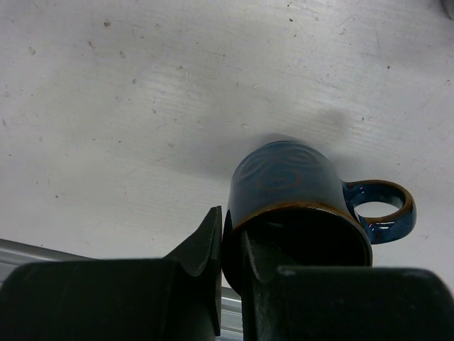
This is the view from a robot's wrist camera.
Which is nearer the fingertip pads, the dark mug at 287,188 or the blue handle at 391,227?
Comparing the dark mug at 287,188 with the blue handle at 391,227, the fingertips are nearer to the dark mug.
